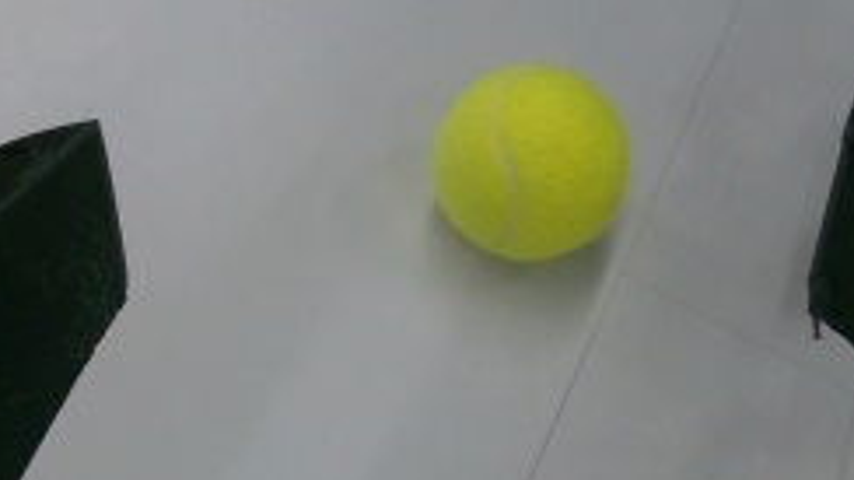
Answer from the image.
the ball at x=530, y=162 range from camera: 23.2 centimeters.
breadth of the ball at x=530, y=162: 6.3 centimeters.
